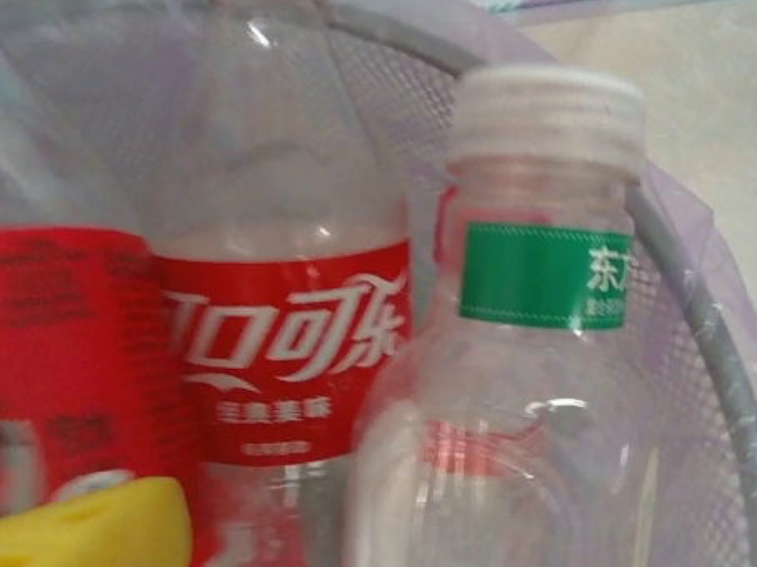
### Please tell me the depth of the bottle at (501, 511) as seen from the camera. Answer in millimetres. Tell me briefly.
Somewhere near 124mm.

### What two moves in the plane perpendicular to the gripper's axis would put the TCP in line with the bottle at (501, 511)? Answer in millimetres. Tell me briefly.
Shift 5mm to the right and 24mm down.

